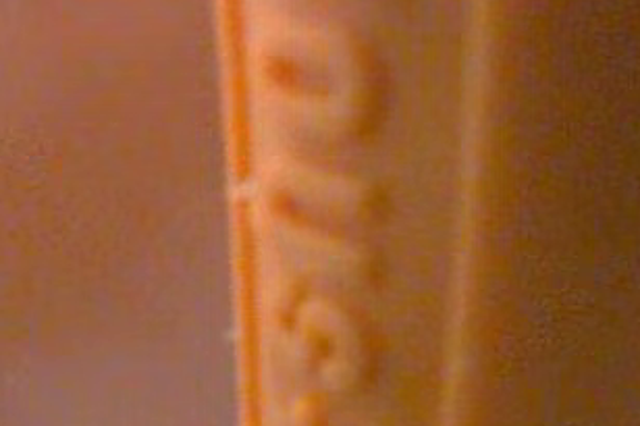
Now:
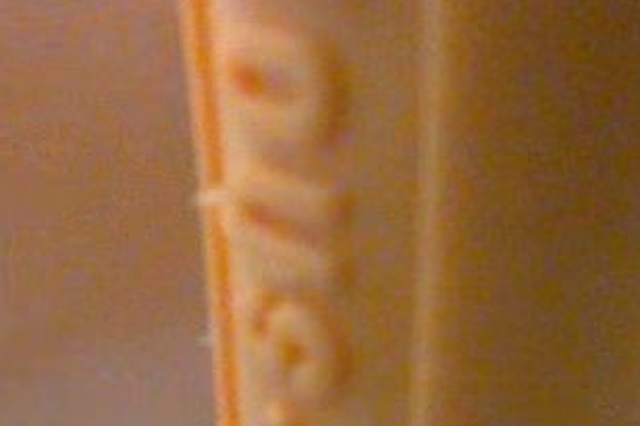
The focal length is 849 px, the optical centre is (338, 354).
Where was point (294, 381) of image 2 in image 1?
moved
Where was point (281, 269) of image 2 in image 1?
moved
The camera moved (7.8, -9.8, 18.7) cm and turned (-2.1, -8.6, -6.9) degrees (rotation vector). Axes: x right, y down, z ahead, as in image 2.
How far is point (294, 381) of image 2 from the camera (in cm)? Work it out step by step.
Match in image 1: it moved, so can't triangulate
Depth by eye ≈ 6.1 cm
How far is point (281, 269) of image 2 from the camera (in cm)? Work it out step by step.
Match in image 1: it moved, so can't triangulate
Depth by eye ≈ 5.8 cm
